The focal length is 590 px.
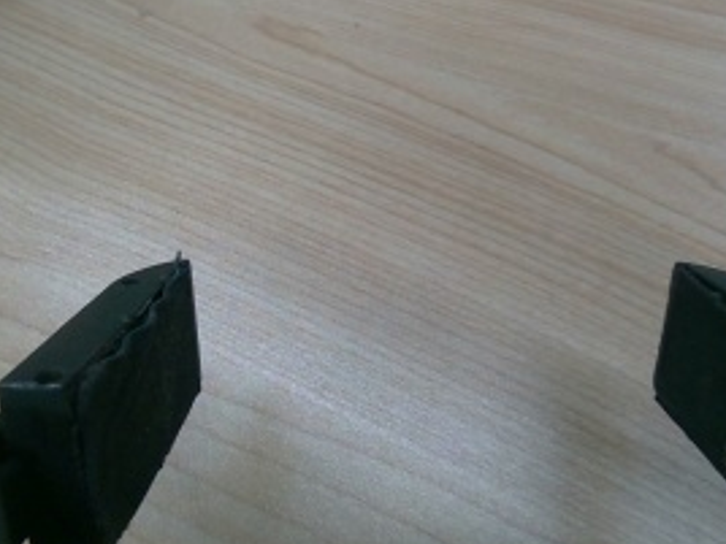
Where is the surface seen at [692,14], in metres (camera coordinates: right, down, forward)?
(0.096, -0.075, 0.167)

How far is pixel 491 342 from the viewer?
130 mm

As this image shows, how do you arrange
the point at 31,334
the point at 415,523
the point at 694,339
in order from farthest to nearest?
the point at 31,334 > the point at 415,523 > the point at 694,339

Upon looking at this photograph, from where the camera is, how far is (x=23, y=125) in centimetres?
16.2

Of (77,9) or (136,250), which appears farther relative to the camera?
(77,9)

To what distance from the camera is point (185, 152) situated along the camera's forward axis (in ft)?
0.51

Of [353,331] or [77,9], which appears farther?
[77,9]

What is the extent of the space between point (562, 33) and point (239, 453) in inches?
5.56

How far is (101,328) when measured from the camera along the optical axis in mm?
74

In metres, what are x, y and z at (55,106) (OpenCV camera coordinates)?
(-0.086, -0.046, 0.164)

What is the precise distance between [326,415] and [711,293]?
3.00 inches

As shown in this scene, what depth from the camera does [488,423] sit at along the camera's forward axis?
0.402 feet

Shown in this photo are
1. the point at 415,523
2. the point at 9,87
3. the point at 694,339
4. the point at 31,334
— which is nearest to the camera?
the point at 694,339

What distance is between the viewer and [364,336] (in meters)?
0.13

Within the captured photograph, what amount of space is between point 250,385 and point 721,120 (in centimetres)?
13.7

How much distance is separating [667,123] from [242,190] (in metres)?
0.11

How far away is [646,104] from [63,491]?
156 millimetres

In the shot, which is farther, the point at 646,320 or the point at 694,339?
the point at 646,320

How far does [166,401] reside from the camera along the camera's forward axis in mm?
85

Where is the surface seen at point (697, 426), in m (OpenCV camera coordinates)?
(0.049, 0.023, 0.086)

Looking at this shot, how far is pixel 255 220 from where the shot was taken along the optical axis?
14.6cm

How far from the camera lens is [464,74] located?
16.1cm

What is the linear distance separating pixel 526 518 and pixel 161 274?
0.08 metres
